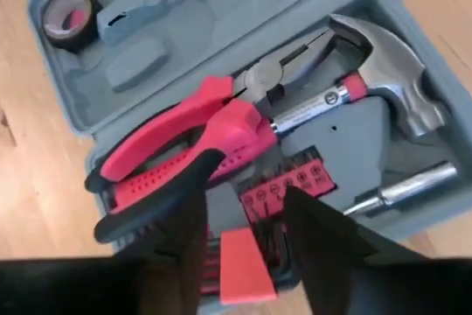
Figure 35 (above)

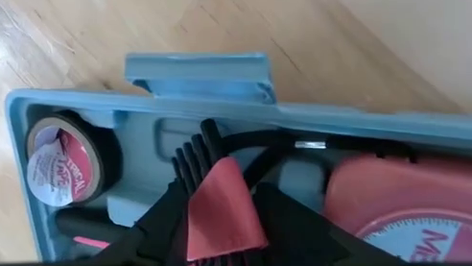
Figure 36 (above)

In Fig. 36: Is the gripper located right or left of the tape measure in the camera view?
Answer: Left
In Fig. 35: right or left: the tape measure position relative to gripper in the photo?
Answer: Left
